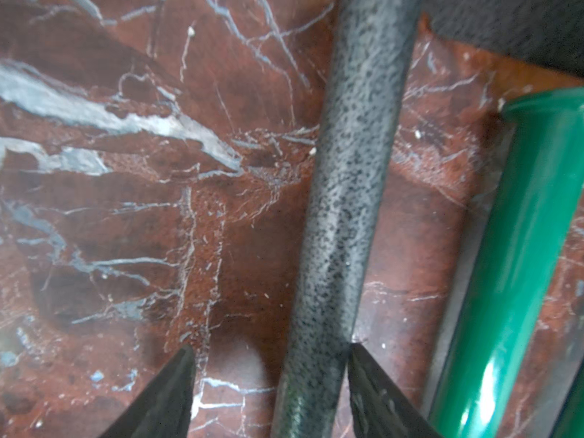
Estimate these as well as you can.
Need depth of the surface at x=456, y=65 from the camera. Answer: ~104 mm
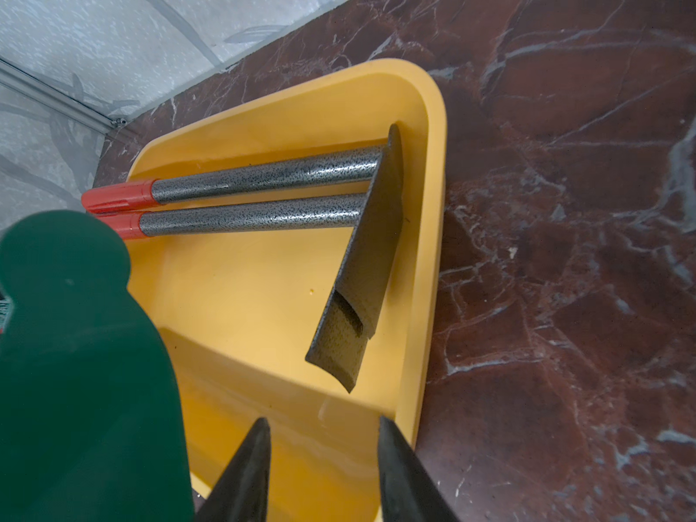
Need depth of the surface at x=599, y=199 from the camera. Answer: ~170 mm
